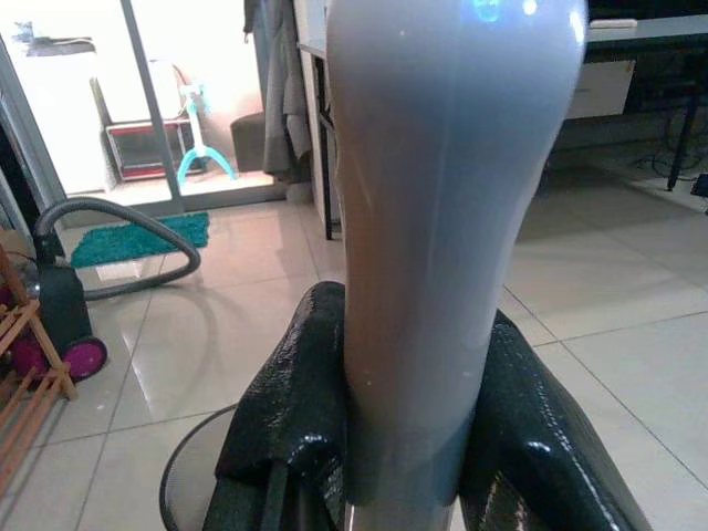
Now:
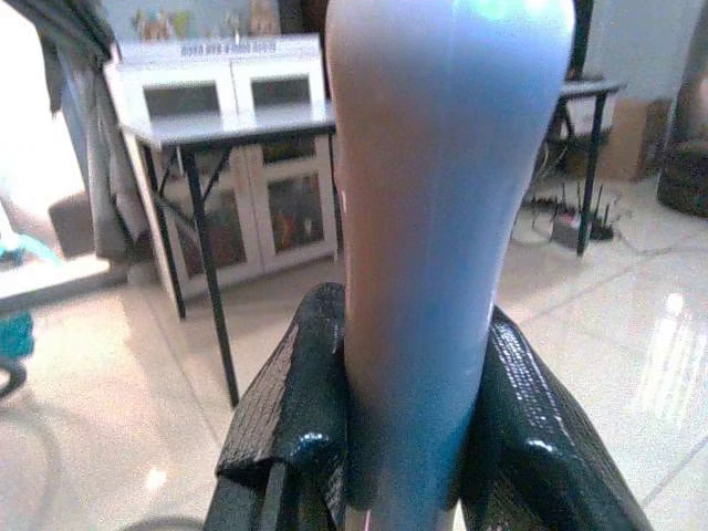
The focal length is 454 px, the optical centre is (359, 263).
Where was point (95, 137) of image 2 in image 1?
[277, 58]
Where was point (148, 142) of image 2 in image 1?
[322, 59]
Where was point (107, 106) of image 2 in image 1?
[291, 27]
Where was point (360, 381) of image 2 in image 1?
on the gripper
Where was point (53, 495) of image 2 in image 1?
[208, 361]
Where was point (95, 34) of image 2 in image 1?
out of view
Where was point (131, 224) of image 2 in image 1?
[296, 143]
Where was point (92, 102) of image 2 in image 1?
[279, 22]
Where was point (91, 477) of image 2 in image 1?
[237, 355]
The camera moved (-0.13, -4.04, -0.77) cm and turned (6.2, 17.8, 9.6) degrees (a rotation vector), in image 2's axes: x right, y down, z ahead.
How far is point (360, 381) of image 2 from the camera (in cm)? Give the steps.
Match in image 1: it moves with the camera, so can't triangulate
Depth ≈ 6.3 cm
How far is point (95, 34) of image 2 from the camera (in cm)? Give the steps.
Match in image 1: out of view, so can't triangulate
Depth ≈ 134.4 cm
